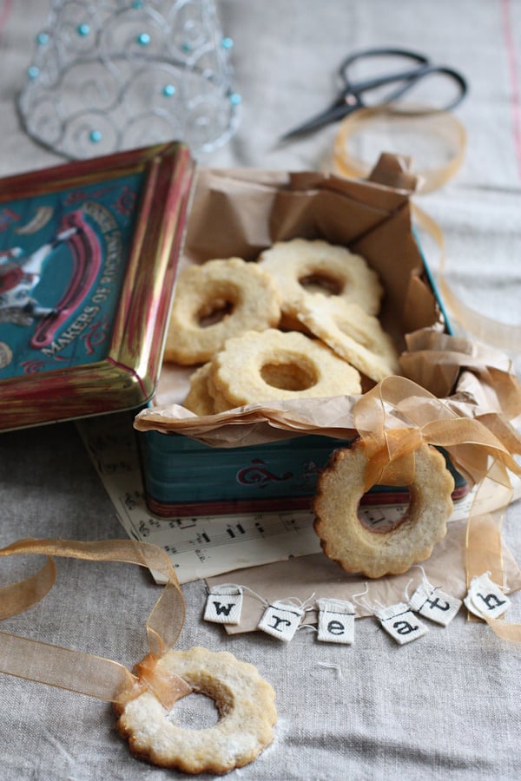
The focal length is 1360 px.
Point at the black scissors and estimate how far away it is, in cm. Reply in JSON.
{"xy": [376, 82], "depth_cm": 83.7}
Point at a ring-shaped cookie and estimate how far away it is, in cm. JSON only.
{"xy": [211, 741], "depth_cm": 49.5}
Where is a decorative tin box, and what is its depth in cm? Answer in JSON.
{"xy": [245, 234], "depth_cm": 68.5}
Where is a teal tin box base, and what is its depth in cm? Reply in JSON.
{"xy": [242, 475], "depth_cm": 56.5}
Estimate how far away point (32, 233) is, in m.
0.64
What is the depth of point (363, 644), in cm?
53.6
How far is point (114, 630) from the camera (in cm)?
53.7
